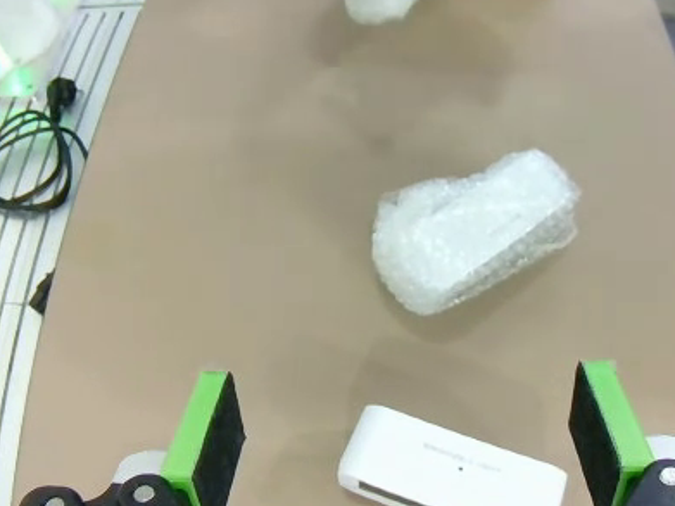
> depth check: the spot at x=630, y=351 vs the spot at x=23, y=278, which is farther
spot at x=23, y=278
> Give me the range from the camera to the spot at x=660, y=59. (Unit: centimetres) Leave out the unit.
59.7
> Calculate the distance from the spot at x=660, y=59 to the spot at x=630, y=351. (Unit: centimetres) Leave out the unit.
34.5
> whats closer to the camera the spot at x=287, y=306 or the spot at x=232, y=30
spot at x=287, y=306
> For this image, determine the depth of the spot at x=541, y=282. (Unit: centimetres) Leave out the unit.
48.2
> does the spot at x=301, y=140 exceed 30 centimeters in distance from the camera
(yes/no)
yes
